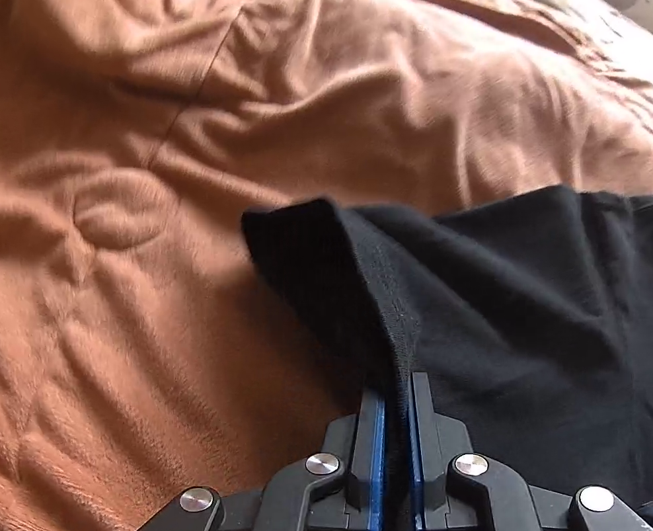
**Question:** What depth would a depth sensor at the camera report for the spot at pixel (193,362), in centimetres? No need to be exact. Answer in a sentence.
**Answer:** The distance between the lens and the spot at pixel (193,362) is 14 centimetres.

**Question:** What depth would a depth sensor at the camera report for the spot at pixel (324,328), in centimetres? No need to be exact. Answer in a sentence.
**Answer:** The distance between the lens and the spot at pixel (324,328) is 15 centimetres.

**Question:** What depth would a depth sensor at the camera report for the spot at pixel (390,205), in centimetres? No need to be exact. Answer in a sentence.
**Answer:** The distance between the lens and the spot at pixel (390,205) is 19 centimetres.

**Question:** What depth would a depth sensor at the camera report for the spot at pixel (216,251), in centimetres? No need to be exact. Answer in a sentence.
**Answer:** The distance between the lens and the spot at pixel (216,251) is 17 centimetres.

